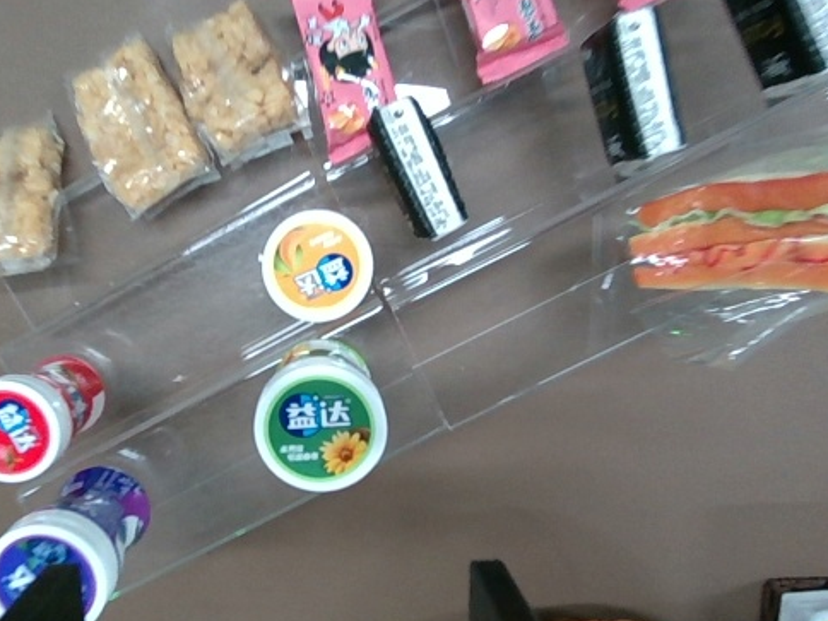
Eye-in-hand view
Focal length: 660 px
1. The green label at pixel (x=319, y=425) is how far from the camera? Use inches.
Around 10.7 inches.
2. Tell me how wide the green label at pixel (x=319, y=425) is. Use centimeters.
I'd put it at 4.2 centimeters.
